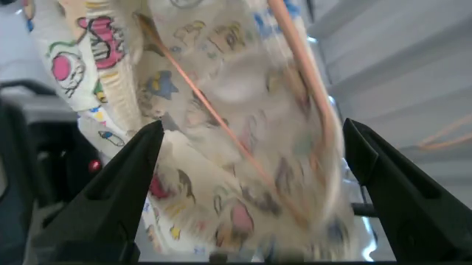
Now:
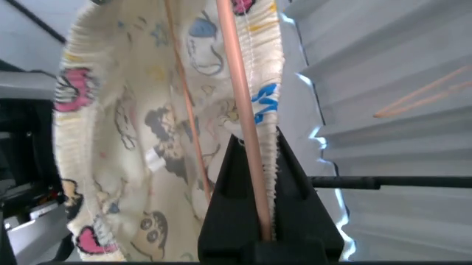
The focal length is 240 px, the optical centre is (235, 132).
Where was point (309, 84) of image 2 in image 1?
[333, 102]
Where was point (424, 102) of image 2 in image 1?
[460, 123]
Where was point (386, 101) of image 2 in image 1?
[416, 122]
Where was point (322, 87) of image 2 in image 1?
[347, 106]
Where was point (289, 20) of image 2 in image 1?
[311, 39]
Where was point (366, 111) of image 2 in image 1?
[394, 131]
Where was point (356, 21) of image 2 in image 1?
[381, 40]
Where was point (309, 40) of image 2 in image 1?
[332, 59]
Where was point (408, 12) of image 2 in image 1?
[438, 31]
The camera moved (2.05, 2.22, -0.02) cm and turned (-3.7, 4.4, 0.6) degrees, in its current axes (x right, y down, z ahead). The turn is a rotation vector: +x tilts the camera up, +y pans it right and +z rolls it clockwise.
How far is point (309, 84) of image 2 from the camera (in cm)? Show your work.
Match in image 1: (333, 102)
Lens distortion: small
Without the rotation = (333, 102) rotated by (3.7, -4.4, -0.6) degrees = (313, 86)
Shift in x = 313 - 309 = 4 px, too small to triangulate
Depth by eye ≈ 154.8 cm
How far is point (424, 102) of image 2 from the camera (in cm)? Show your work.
Match in image 1: (460, 123)
Lens distortion: small
Without the rotation = (460, 123) rotated by (3.7, -4.4, -0.6) degrees = (428, 106)
Shift in x = 428 - 424 = 4 px, too small to triangulate
Depth by eye ≈ 105.0 cm
